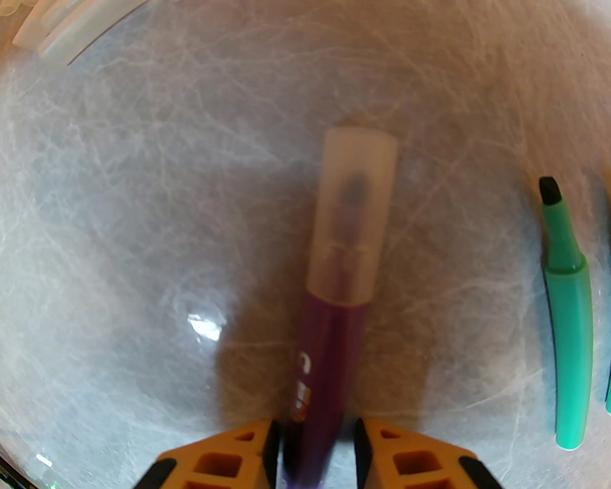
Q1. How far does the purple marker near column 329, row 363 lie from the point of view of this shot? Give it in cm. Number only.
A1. 7.4

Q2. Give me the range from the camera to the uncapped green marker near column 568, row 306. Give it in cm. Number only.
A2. 7.0

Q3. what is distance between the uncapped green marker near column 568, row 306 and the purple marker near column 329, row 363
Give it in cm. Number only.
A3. 7.4

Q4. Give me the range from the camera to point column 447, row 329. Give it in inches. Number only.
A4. 3.3

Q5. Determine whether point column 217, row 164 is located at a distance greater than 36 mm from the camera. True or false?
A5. true

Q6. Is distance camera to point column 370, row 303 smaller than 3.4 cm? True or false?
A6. false

